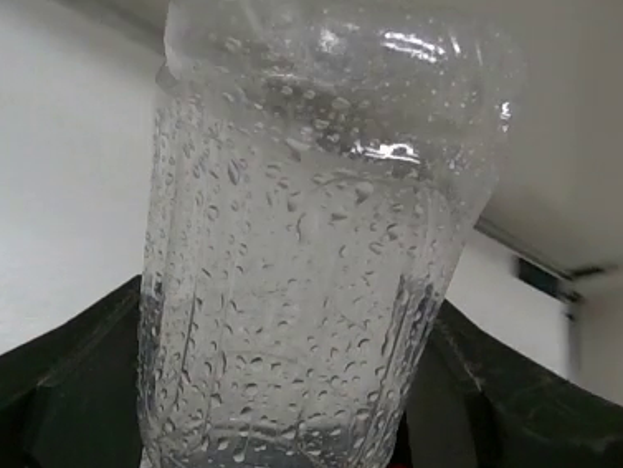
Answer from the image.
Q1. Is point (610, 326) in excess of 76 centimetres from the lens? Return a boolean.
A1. true

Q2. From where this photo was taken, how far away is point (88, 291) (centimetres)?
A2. 51.5 centimetres or so.

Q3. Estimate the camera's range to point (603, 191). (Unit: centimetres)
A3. Depth: 75.2 centimetres.

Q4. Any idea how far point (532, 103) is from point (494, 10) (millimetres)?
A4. Somewhere around 132 millimetres.

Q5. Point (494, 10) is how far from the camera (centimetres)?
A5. The camera is 52.5 centimetres from point (494, 10).

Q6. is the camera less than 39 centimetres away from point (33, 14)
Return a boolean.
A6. false

